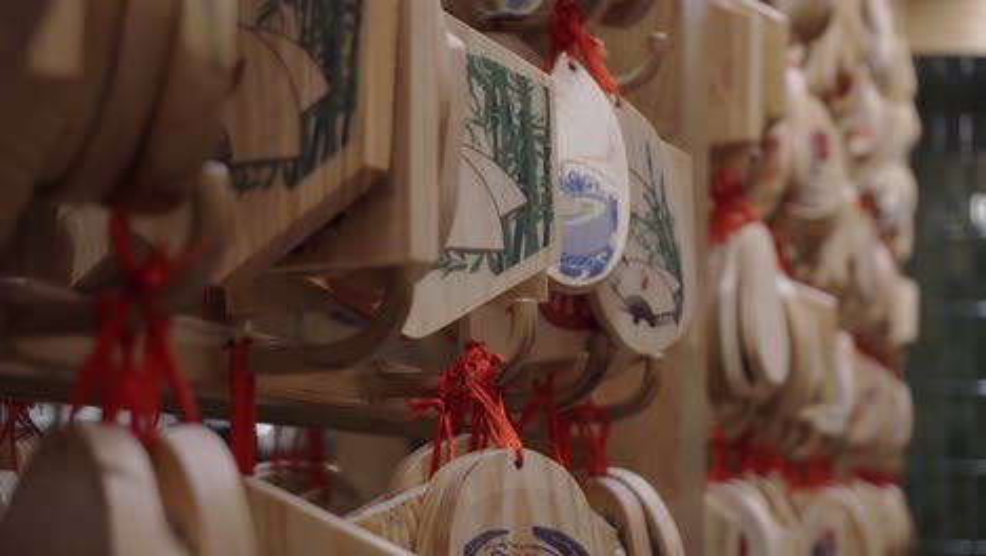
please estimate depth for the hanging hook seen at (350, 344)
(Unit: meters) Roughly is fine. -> Roughly 1.08 meters.
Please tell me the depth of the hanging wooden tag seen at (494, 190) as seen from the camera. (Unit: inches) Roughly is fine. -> Roughly 47 inches from the viewpoint.
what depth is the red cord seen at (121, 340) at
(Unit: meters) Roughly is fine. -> Maybe 0.90 meters.
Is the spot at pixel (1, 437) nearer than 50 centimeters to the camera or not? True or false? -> false
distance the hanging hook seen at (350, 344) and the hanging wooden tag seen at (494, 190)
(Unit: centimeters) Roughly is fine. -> roughly 14 centimeters
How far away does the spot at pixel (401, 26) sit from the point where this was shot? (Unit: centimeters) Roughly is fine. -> The camera is 102 centimeters from the spot at pixel (401, 26).
